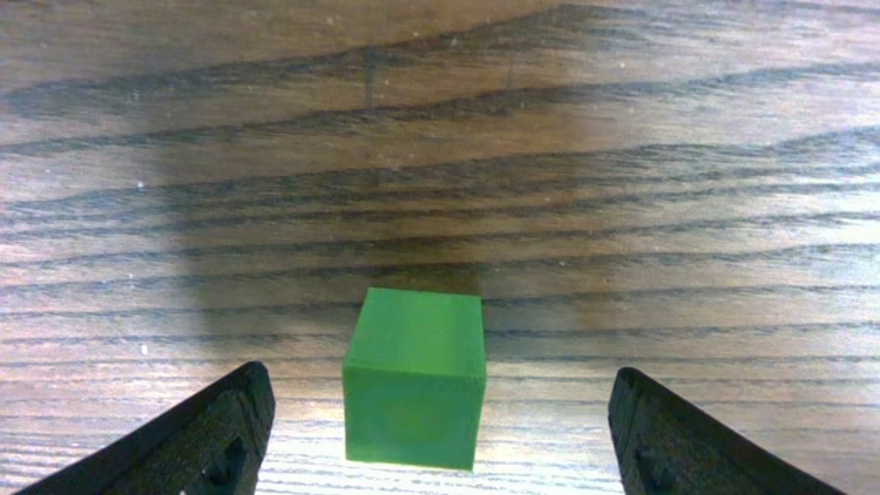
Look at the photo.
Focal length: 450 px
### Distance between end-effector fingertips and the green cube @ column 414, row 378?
22mm.

